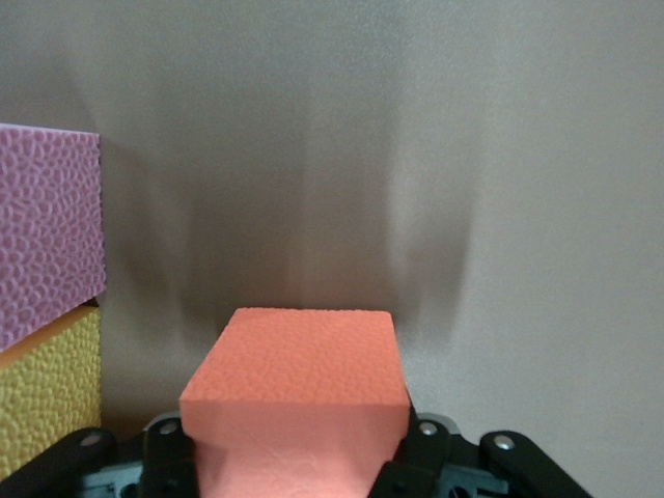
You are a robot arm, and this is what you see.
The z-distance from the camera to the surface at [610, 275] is 6.1 inches.
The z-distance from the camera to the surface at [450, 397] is 6.6 inches.
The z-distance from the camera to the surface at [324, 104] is 5.6 inches.
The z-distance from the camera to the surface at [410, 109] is 5.6 inches.
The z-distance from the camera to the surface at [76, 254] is 5.4 inches.
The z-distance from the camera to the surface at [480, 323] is 6.3 inches.
